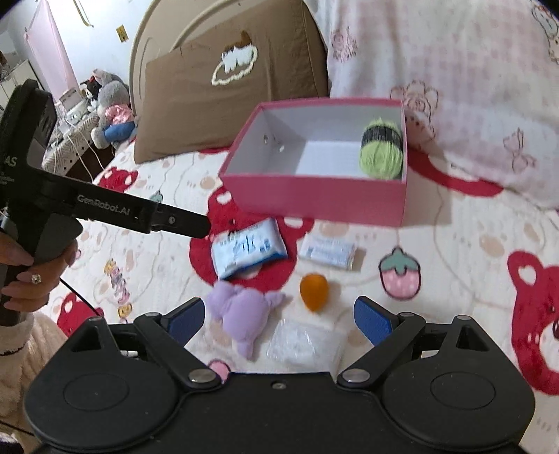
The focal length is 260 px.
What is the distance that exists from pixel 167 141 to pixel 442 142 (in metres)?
0.68

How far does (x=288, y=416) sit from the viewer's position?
0.149 feet

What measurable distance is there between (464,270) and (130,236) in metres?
0.68

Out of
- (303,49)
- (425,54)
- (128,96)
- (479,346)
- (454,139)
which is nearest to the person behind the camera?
(479,346)

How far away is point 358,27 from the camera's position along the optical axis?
1.049 ft

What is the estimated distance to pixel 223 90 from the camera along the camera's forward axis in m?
0.53

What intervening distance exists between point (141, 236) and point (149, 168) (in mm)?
276

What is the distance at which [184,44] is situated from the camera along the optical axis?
585mm

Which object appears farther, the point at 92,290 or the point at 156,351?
the point at 92,290

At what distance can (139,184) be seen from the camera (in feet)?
2.22

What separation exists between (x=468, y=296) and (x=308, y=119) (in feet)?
1.39

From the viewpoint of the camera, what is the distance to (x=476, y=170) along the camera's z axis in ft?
1.16

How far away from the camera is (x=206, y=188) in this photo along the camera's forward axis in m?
0.56

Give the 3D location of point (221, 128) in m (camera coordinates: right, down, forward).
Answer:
(-0.138, -0.274, 0.575)

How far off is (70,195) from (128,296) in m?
0.41

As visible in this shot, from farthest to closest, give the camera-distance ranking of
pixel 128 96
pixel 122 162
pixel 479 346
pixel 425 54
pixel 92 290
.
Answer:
pixel 128 96 > pixel 122 162 > pixel 92 290 > pixel 425 54 > pixel 479 346

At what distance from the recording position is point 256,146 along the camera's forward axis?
49.4 centimetres

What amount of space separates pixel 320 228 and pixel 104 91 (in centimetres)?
128.9

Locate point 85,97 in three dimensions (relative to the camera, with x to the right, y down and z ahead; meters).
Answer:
(-1.172, -0.878, 1.066)

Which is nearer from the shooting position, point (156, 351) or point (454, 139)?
point (156, 351)

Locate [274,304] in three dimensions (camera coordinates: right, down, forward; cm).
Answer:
(-0.6, 8.6, 35.7)

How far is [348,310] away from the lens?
33.5 cm

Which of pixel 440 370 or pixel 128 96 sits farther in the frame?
pixel 128 96
